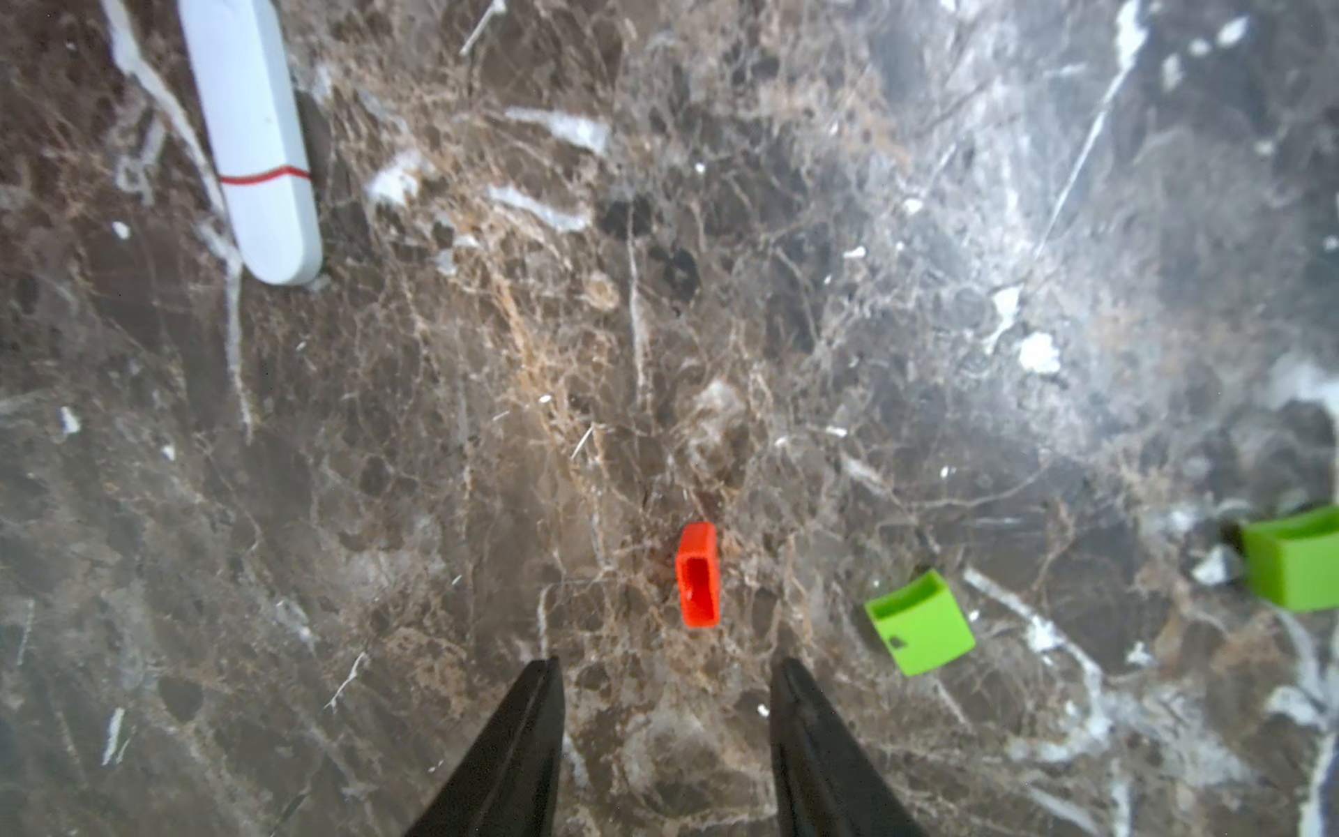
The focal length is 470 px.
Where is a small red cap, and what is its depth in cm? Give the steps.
Location: (699, 577)
Edges: (697, 522), (697, 628)
Span in the image = 628 - 522 = 106 px
Actual span ≈ 2.5 cm
Depth = focal length × actual span / span in the image = 470 × 2.5 / 106 = 11.1 cm
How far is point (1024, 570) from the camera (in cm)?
11.1
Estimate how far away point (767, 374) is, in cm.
10.8
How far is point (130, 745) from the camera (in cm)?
15.8
